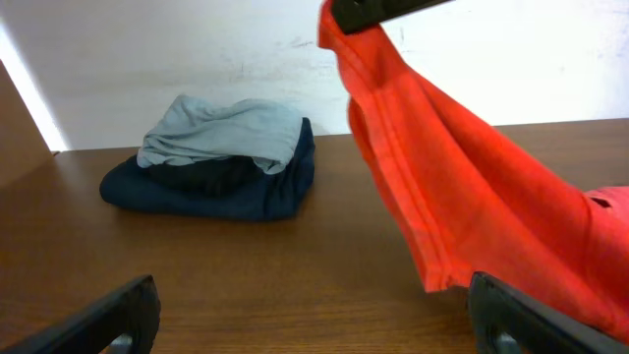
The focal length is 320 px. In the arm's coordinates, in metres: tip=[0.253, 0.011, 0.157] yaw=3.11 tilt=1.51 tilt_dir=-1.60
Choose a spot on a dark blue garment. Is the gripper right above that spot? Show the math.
Dark blue garment: pixel (267, 200)
Going straight down, the gripper lands: below the image
Gap right in the image ≈ -0.069 m
Gap up in the image ≈ 0.266 m
Image right, in the arm's axes = (cos(yaw), sin(yaw)) = (cos(3.11), sin(3.11)) = (-1.000, 0.032)
Image up, in the arm's axes = (-sin(yaw), cos(yaw)) = (-0.032, -1.000)
Move = gap right × image right + gap up × image up = -0.069 × (-1.000, 0.032) + 0.266 × (-0.032, -1.000) = (0.060, -0.268) m
New position = tip + move = (0.253, 0.011) + (0.060, -0.268) = (0.313, -0.257) m
Length of the move = √(0.060² + (-0.268)²) = 0.275 m
Lined up (within 0.02 m)? 0.275 ≥ 0.02, so no
